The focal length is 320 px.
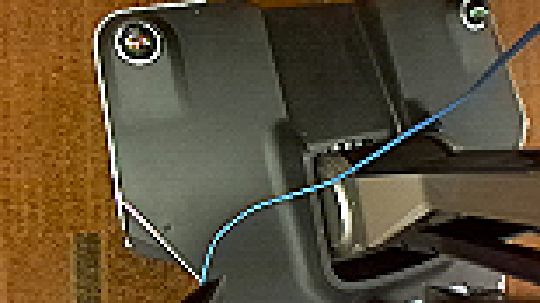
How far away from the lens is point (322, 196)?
0.36 meters

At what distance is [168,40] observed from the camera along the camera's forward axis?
408 mm

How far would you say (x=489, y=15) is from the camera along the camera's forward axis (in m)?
0.53

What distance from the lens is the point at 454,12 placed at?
1.740ft

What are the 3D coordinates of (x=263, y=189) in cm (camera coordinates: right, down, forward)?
(-0.9, 4.8, 39.4)

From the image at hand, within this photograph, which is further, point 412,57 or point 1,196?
point 1,196

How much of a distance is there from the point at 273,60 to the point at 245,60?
3.9 cm

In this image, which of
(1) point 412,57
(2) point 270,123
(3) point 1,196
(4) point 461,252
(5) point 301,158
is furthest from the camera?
(3) point 1,196

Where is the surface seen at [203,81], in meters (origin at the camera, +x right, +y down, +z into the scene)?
(-0.086, -0.091, 0.413)

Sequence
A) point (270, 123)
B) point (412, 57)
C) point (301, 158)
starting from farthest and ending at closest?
point (412, 57) → point (270, 123) → point (301, 158)

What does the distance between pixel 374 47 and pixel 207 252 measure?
400 mm

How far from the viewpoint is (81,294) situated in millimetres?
620

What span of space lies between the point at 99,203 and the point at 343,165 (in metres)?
0.52

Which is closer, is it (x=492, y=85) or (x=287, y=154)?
(x=287, y=154)

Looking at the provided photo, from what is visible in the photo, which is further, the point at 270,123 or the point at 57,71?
the point at 57,71

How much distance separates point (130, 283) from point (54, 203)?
21.9 cm

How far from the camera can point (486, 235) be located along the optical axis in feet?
0.79

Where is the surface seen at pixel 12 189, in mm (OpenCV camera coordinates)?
(-490, 73, 601)

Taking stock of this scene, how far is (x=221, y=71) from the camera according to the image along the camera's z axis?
16.56 inches

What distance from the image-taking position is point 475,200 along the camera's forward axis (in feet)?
0.69

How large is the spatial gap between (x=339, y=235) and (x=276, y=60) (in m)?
0.27

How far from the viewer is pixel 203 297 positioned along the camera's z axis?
0.367ft

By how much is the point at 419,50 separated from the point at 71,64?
64.7 centimetres
